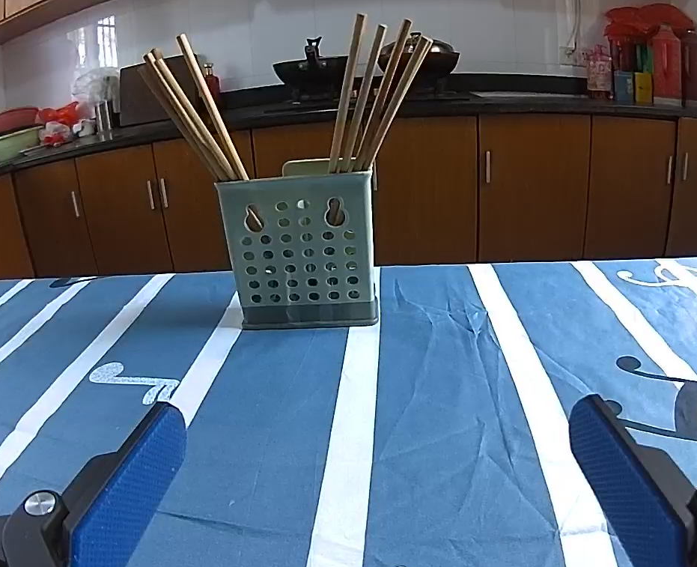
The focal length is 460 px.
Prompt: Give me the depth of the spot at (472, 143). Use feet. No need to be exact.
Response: Depth: 5ft.

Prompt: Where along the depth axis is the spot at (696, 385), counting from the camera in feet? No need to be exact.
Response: The spot at (696, 385) sits about 1ft away.

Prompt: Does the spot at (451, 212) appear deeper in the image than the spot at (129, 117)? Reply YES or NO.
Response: NO.

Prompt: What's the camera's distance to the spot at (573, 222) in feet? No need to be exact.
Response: It's about 5ft away.

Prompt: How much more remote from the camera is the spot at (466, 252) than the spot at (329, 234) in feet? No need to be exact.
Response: by 4ft

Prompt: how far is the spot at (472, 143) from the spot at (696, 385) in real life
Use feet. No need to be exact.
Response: Best guess: 4ft.

